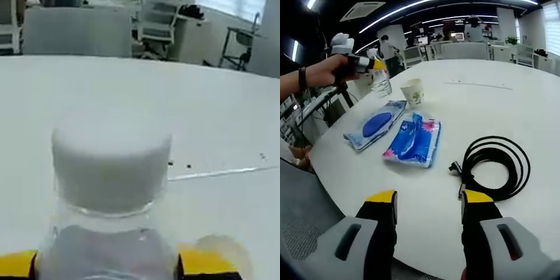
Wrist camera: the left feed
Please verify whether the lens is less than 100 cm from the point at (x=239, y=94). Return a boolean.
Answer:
True
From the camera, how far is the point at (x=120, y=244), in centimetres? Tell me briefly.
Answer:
Looking through the camera, the point at (x=120, y=244) is about 7.0 cm away.
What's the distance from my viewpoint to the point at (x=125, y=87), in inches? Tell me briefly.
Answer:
In this image, the depth of the point at (x=125, y=87) is roughly 26.3 in.
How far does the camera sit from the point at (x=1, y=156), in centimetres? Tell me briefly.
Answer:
In this image, the depth of the point at (x=1, y=156) is roughly 36.1 cm.
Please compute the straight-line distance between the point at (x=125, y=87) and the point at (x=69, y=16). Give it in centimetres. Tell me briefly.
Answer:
The distance from the point at (x=125, y=87) to the point at (x=69, y=16) is 44.4 cm.
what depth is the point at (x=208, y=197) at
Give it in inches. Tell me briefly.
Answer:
Measured from the camera, the point at (x=208, y=197) is 14.9 in away.
